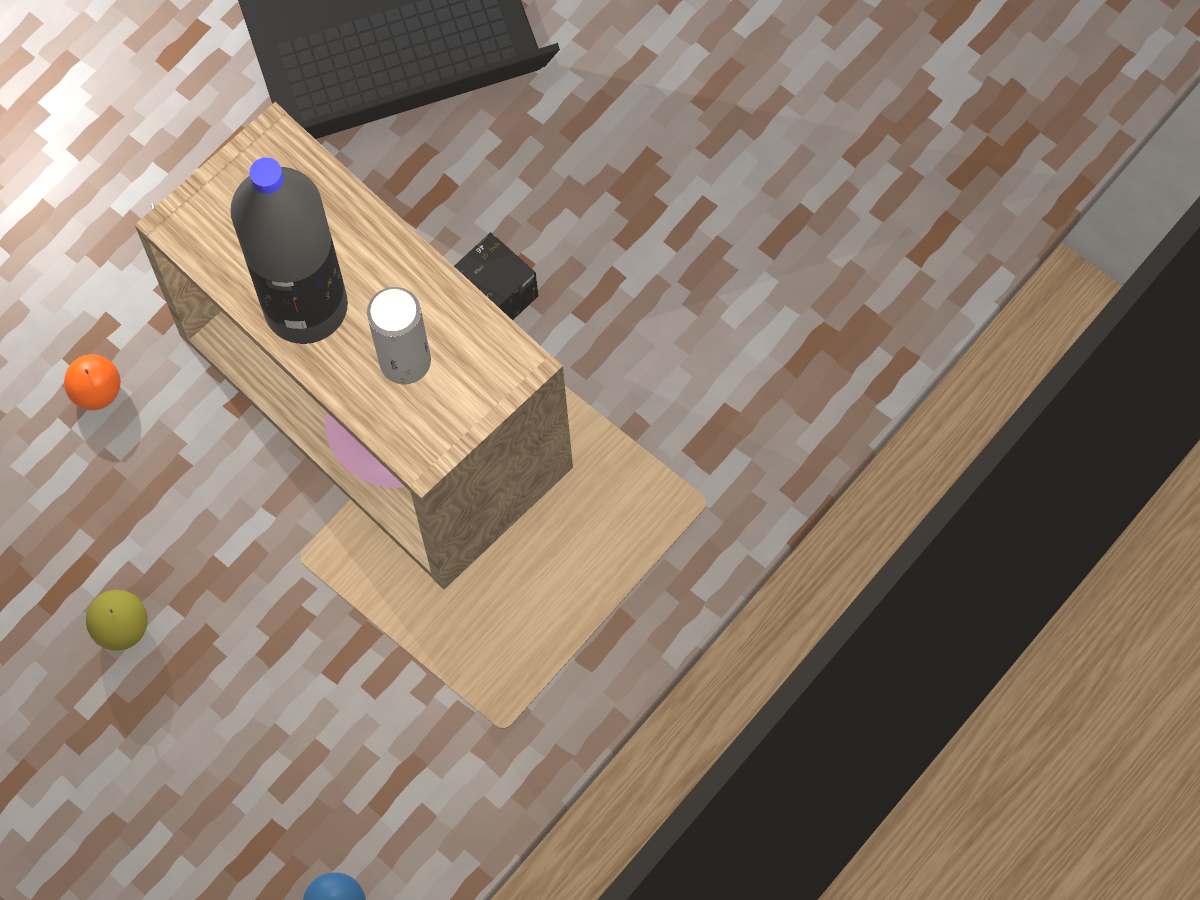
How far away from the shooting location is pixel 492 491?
10.219 ft

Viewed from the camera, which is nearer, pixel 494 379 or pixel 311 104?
pixel 494 379

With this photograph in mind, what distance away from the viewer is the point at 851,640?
2.779m

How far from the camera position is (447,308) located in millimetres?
3024

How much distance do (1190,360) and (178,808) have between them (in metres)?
1.324

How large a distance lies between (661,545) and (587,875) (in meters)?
0.939

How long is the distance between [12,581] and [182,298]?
36.7 centimetres

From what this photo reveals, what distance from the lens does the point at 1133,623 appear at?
4153 mm

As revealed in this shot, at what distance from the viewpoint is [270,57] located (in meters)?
3.460

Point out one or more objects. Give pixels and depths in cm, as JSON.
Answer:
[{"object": "laptop", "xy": [385, 54], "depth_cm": 345.7}]

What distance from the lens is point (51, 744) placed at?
318.4cm

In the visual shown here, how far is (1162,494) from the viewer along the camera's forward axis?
13.844 ft

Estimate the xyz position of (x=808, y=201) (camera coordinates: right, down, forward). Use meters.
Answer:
(0.241, -0.287, 3.389)

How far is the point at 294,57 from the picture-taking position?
11.345 ft

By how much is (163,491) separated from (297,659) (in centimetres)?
25.2

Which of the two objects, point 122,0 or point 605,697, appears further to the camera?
point 122,0

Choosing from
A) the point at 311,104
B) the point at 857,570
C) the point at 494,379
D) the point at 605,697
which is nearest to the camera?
the point at 494,379

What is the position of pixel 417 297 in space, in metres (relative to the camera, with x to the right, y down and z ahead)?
(-0.188, -0.157, 3.029)
